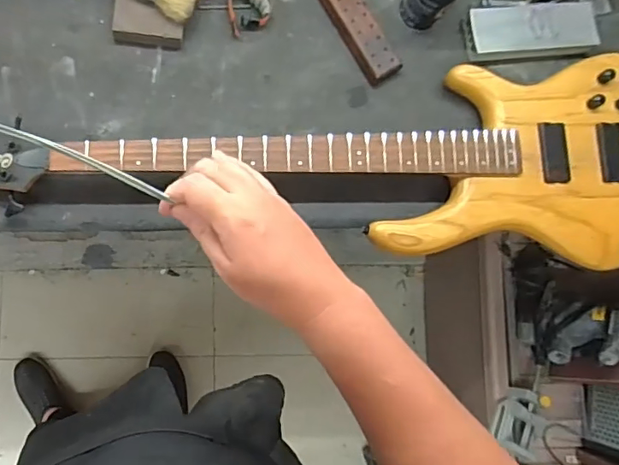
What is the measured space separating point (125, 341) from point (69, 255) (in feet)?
0.965

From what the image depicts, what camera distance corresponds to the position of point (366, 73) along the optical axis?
2.653 ft

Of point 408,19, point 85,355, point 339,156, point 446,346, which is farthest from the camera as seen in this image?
point 446,346

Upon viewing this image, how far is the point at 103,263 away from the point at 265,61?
2.780 ft

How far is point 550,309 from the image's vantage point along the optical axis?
117.0 cm

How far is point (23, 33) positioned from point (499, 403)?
116.8 centimetres

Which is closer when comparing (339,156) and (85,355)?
(339,156)

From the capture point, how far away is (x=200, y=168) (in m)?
0.395

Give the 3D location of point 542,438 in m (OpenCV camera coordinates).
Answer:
(0.500, 0.464, 1.214)

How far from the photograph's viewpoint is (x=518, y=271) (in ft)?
4.197

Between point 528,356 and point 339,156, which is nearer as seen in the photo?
point 339,156

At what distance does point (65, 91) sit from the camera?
0.693m

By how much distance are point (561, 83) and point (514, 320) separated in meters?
0.582

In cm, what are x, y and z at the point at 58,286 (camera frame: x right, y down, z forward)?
(-71.3, 15.3, 131.8)

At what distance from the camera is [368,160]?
0.741m

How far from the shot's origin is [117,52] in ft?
2.370

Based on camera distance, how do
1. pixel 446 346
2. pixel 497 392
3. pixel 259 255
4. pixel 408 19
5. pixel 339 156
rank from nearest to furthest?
pixel 259 255 → pixel 339 156 → pixel 408 19 → pixel 497 392 → pixel 446 346

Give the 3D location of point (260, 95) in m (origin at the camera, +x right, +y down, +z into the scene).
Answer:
(-0.080, -0.201, 0.766)

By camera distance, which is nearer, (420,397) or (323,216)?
(420,397)

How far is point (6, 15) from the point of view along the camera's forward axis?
0.689 m

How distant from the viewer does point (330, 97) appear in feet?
2.573

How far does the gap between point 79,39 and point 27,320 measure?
0.901m

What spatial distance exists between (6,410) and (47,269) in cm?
40.3
